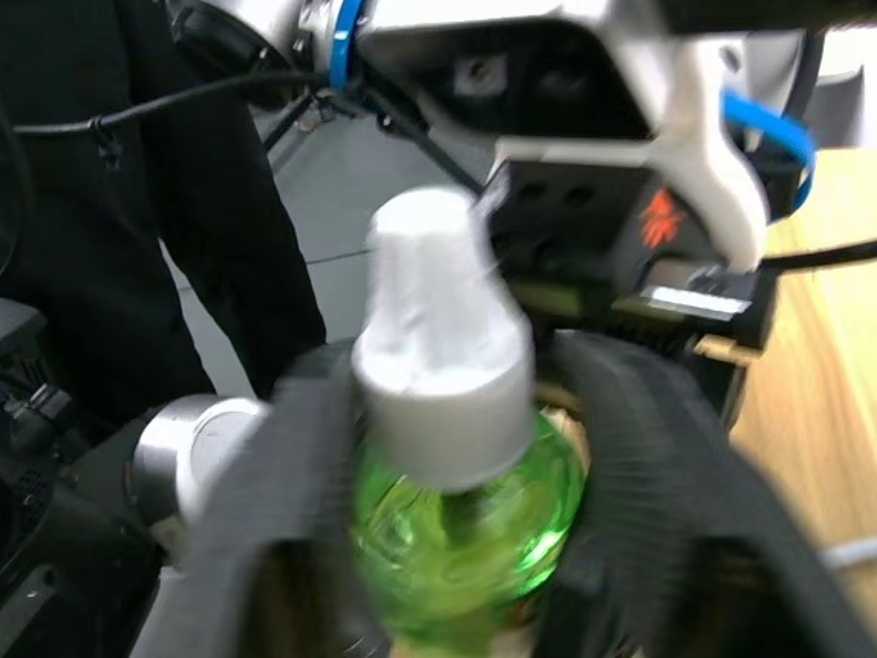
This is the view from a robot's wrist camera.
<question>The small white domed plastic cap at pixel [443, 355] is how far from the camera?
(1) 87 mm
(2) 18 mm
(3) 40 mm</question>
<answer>1</answer>
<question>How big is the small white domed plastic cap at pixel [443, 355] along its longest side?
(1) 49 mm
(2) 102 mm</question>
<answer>1</answer>
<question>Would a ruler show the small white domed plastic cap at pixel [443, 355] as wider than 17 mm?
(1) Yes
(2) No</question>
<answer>1</answer>
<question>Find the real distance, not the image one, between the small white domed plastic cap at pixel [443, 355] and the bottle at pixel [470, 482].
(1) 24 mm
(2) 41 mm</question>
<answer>1</answer>
